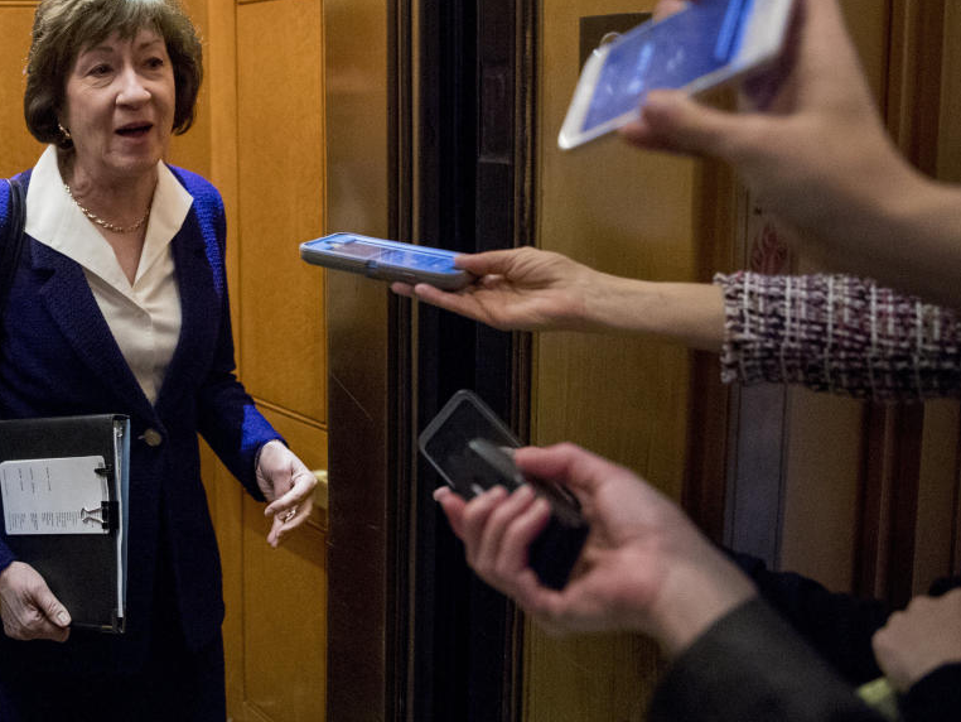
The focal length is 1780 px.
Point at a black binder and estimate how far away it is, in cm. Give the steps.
Position in the image: (78, 525)
Edge pixels: (35, 419), (93, 629)
Apparent size = √((93 − 35)² + (629 − 419)²) = 218 px
True size ≈ 26.6 cm
Depth = focal length × true size ÷ apparent size = 1780 × 26.6 ÷ 218 = 217.2 cm
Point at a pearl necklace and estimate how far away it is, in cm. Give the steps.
Position in the image: (106, 221)
Edge pixels: (63, 189), (139, 226)
Apparent size = √((139 − 63)² + (226 − 189)²) = 85 px
True size ≈ 10.8 cm
Depth = focal length × true size ÷ apparent size = 1780 × 10.8 ÷ 85 = 226.2 cm
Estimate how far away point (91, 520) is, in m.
2.170
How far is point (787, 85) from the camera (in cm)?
133.7
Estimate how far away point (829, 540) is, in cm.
182.9
